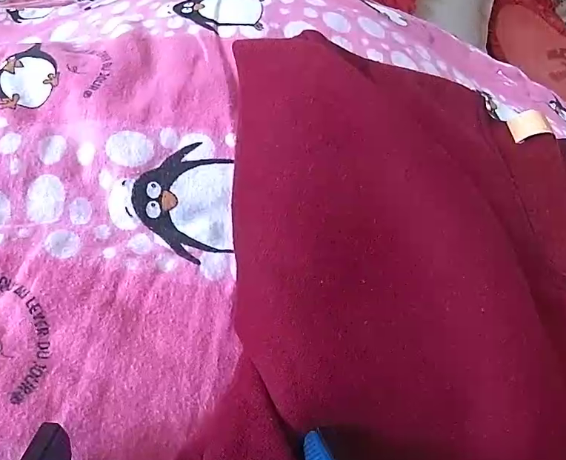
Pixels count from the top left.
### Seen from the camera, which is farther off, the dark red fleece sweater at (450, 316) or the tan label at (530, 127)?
the tan label

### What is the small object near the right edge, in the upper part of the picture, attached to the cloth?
It is a small tan or cream-coloured tag.

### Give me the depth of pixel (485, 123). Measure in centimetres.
approximately 22cm

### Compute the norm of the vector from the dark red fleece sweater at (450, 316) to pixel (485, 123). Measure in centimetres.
approximately 14cm

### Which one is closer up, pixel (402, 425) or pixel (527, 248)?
pixel (402, 425)

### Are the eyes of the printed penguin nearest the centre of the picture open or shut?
Open.

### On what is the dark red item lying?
It is lying on a pink fabric printed with penguins and white spots.

